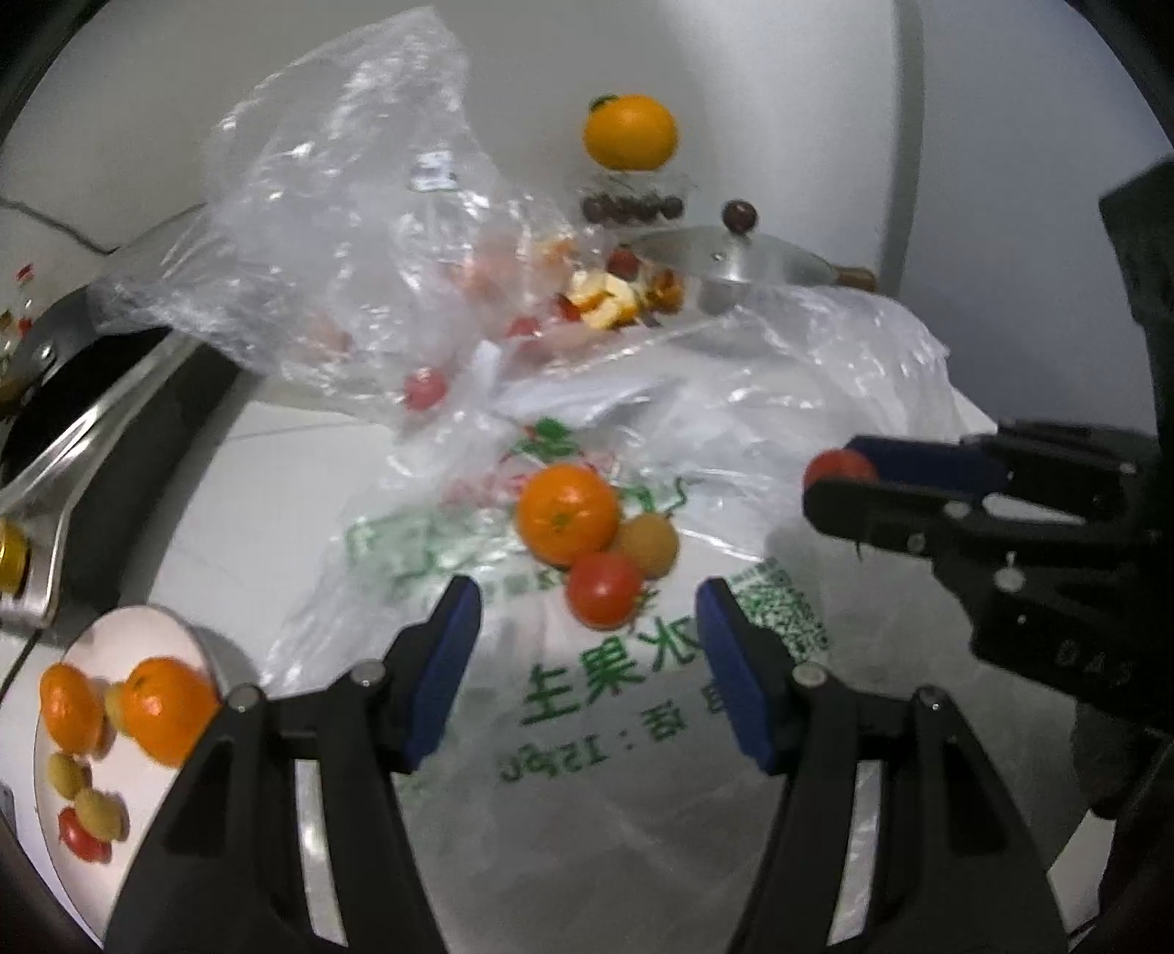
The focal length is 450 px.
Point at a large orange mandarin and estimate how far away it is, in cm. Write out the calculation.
Pixel: (569, 511)
Endpoints: (520, 534), (612, 490)
Size in the image = √((612 - 520)² + (534 - 490)²) = 102 px
True size ≈ 3.9 cm
Depth = focal length × true size / size in the image = 450 × 3.9 / 102 = 17.2 cm
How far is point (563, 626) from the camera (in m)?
0.164
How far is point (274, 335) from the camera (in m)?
0.249
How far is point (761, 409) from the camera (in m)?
0.188
